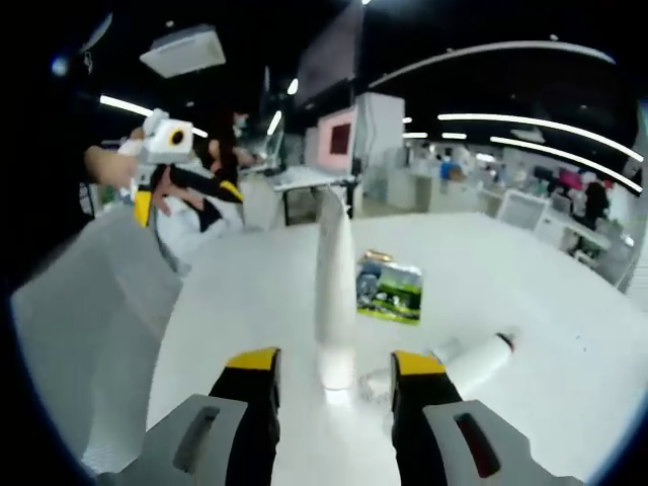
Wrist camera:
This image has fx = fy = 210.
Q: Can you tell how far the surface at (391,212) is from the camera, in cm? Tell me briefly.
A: Seen from the camera, the surface at (391,212) lies at a depth of 350.1 centimeters.
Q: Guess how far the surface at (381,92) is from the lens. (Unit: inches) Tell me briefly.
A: The surface at (381,92) lies at roughly 137.2 inches from the camera.
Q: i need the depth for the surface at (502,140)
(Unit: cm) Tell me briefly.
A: The surface at (502,140) lies at roughly 295.3 centimeters from the camera.
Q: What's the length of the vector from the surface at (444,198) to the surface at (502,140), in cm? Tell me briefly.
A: The distance from the surface at (444,198) to the surface at (502,140) is 258.8 centimeters.
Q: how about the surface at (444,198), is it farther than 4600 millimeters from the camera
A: no
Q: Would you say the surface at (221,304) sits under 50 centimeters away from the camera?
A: yes
